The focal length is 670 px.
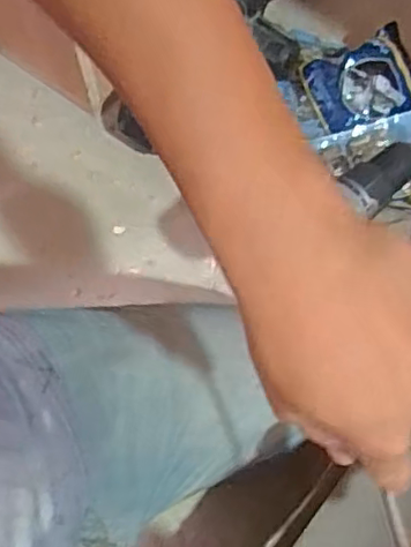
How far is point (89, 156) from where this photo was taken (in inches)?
36.32

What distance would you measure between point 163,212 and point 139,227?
0.036 meters

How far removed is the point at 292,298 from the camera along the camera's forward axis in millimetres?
240

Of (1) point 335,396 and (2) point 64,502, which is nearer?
(1) point 335,396

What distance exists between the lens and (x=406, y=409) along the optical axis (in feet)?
0.824

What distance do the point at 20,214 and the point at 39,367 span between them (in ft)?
1.499

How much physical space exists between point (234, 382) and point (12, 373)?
0.189 metres

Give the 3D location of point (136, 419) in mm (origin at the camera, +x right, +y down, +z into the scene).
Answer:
(-49, 106, 482)

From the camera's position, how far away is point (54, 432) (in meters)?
0.437

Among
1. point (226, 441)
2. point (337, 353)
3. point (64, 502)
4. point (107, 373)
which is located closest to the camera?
point (337, 353)

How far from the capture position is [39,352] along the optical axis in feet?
1.604

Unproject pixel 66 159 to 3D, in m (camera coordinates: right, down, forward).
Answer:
(-0.181, -0.146, 0.927)

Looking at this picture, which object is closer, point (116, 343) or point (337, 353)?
point (337, 353)

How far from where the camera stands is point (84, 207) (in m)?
0.887

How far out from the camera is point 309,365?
24.6 cm

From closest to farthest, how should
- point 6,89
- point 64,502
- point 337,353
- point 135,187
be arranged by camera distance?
point 337,353, point 64,502, point 135,187, point 6,89

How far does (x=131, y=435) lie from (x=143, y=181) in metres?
0.467

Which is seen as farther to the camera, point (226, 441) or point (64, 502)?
point (226, 441)

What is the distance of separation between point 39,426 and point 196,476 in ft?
0.528

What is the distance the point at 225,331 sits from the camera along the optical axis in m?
0.582

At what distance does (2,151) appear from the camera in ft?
3.110

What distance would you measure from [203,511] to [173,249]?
0.323m

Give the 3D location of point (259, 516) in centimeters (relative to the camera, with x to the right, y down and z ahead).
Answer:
(5.4, 24.8, 65.9)
